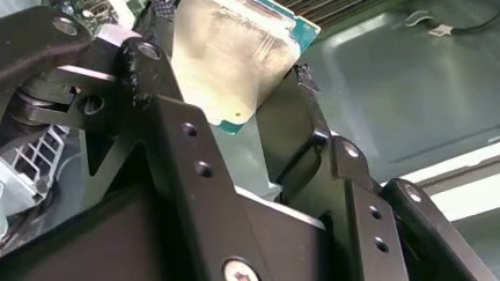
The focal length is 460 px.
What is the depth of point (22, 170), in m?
0.327
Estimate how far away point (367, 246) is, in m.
0.082
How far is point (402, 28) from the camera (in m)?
0.313
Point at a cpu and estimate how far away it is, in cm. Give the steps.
Pixel: (232, 49)
Edges: (173, 23), (278, 82)
Span in the image = √((278 − 173)² + (82 − 23)²) = 120 px
Real span ≈ 4.0 cm
Distance = focal length × real span / span in the image = 460 × 4.0 / 120 = 15.3 cm
